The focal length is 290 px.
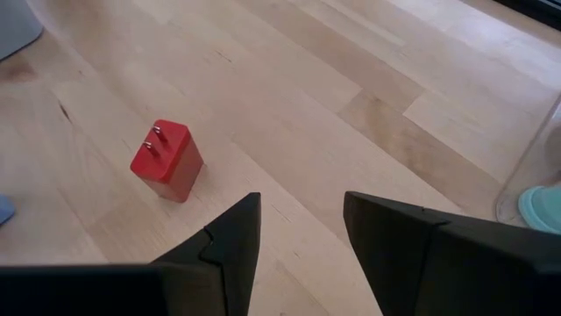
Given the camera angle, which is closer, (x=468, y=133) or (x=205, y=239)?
(x=205, y=239)

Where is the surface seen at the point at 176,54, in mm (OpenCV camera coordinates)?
(-118, -117, 326)

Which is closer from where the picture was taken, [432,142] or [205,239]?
[205,239]

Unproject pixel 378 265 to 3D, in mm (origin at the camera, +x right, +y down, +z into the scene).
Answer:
(28, 31, 81)

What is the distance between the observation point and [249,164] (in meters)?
0.26

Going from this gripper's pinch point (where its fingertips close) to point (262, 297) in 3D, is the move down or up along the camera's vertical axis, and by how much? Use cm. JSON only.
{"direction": "down", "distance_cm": 8.6}

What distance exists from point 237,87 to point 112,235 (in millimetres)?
181

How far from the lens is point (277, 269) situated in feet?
0.73

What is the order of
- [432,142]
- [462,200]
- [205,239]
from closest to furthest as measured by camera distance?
[205,239] → [462,200] → [432,142]

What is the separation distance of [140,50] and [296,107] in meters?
0.20

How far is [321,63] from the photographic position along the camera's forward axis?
0.32 metres

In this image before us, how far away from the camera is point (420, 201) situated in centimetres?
24.7

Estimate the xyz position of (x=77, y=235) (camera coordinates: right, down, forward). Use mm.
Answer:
(-166, 65, 233)

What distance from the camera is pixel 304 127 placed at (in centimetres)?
28.1

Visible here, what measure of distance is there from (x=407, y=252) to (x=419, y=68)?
1.012 ft

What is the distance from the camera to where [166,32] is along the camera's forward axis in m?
0.34

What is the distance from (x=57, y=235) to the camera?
23.3 centimetres

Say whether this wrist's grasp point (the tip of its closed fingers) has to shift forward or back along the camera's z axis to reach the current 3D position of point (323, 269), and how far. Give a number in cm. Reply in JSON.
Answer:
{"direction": "forward", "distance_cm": 11.3}

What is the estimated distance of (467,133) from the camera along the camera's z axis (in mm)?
279

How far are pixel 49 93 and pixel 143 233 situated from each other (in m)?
0.20

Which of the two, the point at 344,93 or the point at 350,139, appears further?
the point at 344,93

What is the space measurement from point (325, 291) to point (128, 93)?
272 mm

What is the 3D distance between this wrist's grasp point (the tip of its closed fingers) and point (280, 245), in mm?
132

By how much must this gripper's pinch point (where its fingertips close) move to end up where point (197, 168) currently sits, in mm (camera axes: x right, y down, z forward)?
(-83, -8, 144)

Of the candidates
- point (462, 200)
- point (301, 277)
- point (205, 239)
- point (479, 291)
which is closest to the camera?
point (479, 291)

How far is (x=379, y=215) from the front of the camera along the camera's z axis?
0.261 ft

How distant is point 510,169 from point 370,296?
17.9 centimetres
